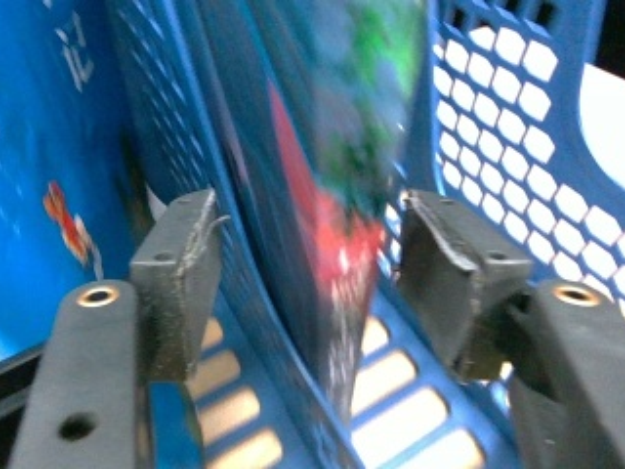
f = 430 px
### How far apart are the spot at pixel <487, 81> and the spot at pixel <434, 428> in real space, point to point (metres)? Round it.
0.18 m

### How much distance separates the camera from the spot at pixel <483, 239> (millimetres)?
84 mm

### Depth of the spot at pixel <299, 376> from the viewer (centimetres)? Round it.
14 cm

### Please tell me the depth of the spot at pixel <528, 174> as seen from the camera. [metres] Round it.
0.24 m

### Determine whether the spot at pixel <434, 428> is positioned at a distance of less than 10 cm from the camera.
Nope

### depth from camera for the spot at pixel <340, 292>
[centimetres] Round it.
10 cm

